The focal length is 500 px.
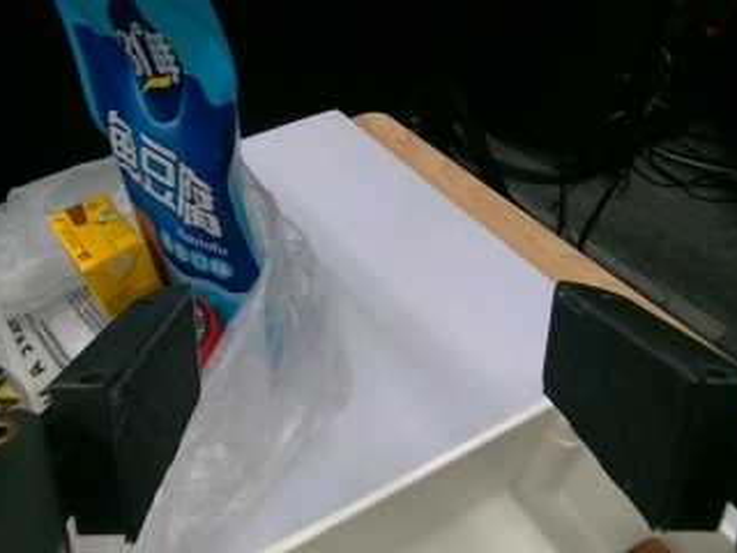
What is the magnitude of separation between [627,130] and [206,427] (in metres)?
1.707

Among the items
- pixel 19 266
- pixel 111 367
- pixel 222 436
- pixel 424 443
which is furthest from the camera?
pixel 19 266

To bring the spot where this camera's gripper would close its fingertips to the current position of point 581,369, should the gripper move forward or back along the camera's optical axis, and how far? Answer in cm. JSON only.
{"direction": "back", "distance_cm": 2.4}

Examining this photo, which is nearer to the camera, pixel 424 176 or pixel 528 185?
pixel 424 176

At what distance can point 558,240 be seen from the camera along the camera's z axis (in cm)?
47.6

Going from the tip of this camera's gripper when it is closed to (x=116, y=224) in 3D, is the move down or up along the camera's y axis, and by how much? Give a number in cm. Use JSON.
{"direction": "up", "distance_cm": 3.9}

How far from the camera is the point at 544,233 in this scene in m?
0.483

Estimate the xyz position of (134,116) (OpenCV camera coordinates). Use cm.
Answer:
(-13.5, -9.2, 27.8)

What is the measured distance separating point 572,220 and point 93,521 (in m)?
1.592

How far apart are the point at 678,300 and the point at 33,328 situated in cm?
138.8

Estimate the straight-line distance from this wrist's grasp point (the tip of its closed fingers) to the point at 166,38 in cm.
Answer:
18.0

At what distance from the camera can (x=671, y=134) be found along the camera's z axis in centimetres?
178.1

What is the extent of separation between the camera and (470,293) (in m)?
0.408

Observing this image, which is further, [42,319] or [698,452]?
[42,319]

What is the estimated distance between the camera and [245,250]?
0.264 metres

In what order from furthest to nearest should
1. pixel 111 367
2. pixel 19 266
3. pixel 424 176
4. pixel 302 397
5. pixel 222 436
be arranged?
1. pixel 424 176
2. pixel 19 266
3. pixel 302 397
4. pixel 222 436
5. pixel 111 367

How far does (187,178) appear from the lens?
10.02 inches

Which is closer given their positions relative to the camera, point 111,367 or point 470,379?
point 111,367

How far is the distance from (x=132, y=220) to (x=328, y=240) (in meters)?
0.164

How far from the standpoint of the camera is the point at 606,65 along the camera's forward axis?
1413mm

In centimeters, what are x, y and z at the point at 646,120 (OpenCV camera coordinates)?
(86.7, -48.8, 163.6)

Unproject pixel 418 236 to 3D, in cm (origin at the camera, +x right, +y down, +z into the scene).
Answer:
(4.3, -3.6, 45.5)

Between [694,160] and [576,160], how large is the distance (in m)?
0.413

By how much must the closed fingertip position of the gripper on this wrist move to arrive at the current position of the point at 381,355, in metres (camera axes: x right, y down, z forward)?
(0.009, 0.051, 0.252)

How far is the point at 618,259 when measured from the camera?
139.9 cm

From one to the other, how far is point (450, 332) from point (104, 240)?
246 mm

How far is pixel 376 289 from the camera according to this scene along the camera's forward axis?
0.409m
